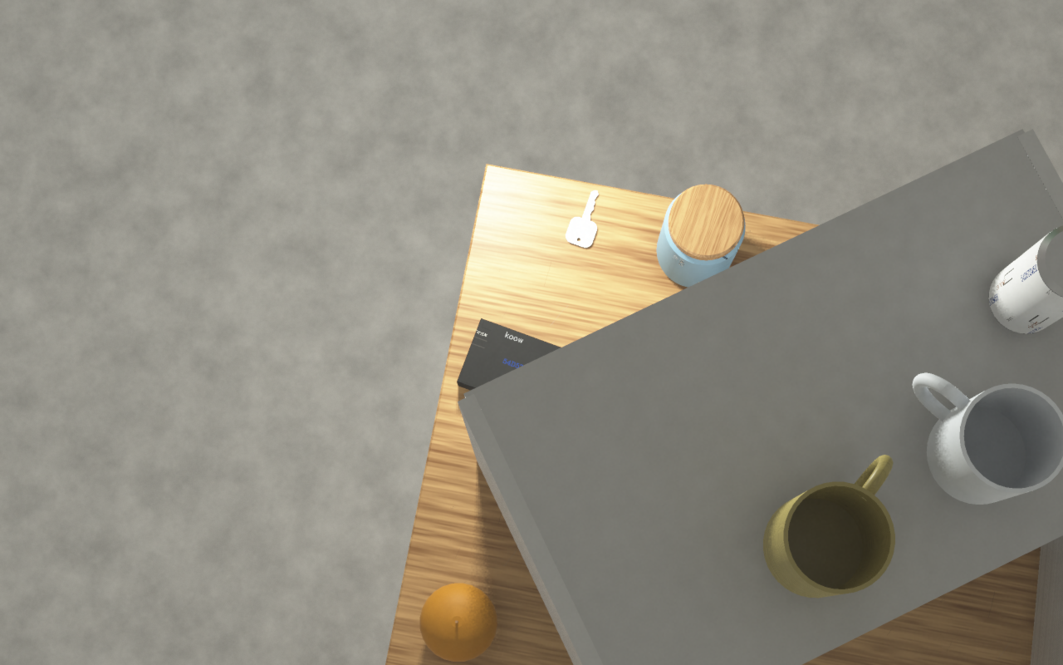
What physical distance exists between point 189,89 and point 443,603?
4.215 feet

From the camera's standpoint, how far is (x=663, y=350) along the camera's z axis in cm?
127.0

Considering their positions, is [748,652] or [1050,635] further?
[1050,635]

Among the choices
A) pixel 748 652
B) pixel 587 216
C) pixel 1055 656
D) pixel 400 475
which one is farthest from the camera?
pixel 400 475

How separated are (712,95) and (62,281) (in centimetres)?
102.9

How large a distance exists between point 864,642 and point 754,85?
1.188m

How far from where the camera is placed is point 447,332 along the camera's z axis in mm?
2546

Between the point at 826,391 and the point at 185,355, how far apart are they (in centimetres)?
147.4

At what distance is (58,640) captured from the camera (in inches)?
97.06

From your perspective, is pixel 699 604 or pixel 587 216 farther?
pixel 587 216

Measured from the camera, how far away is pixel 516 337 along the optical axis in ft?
5.463

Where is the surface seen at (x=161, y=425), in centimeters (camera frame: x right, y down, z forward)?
(-55.0, 13.8, 252.1)

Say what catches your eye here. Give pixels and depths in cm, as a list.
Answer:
- mug (832, 536): 124.1 cm

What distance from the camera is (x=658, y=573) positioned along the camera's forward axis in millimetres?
1240

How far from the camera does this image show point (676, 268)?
64.79 inches

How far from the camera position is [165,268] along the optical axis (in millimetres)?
2564

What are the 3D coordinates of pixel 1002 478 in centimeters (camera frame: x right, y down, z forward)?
(34.7, 10.7, 124.8)

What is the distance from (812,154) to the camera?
259.4 cm
